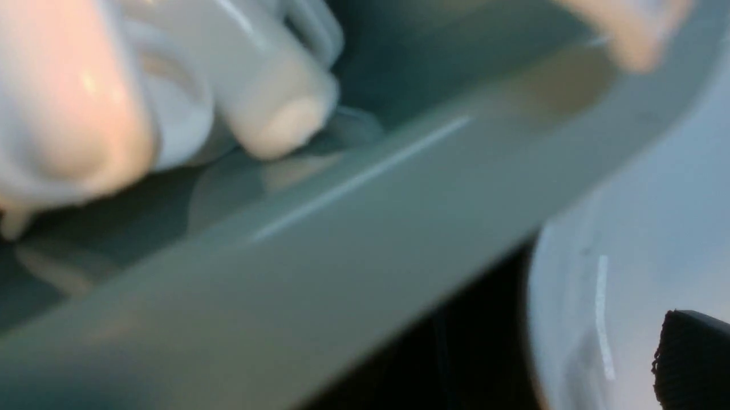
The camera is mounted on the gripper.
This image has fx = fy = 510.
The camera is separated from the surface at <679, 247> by 15.7 cm.
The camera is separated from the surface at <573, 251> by 14.1 cm.
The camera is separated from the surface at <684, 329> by 11.2 cm.
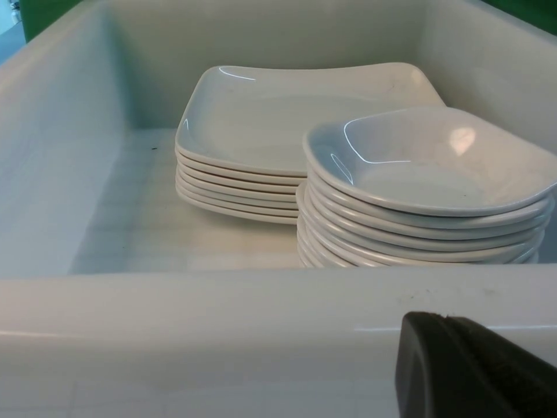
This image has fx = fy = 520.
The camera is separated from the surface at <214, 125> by 46.8 cm.
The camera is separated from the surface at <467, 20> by 50.1 cm.
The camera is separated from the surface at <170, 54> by 56.5 cm.
